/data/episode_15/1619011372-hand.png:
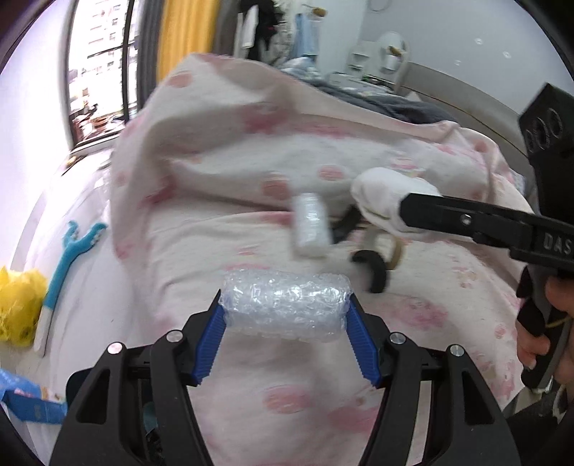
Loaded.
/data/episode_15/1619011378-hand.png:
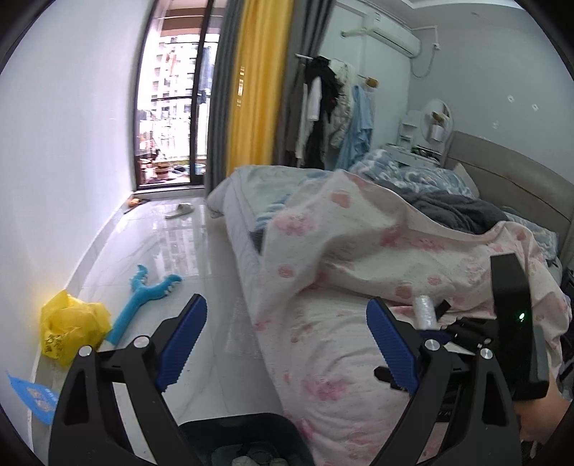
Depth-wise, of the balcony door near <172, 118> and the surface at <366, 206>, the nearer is the surface at <366, 206>.
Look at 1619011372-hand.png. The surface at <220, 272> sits 18.2 cm from the camera.
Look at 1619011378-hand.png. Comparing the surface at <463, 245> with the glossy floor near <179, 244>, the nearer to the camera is the surface at <463, 245>.
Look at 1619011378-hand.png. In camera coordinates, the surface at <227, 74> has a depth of 132.8 cm.
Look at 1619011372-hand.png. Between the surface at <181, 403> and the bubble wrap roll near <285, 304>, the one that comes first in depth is the surface at <181, 403>.
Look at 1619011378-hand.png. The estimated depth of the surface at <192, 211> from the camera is 161.8 cm.
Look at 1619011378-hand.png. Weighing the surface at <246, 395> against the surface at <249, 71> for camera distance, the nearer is the surface at <246, 395>.
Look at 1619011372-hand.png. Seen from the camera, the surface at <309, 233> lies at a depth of 19.8 cm.
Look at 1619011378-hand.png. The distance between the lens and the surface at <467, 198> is 46.9 cm.
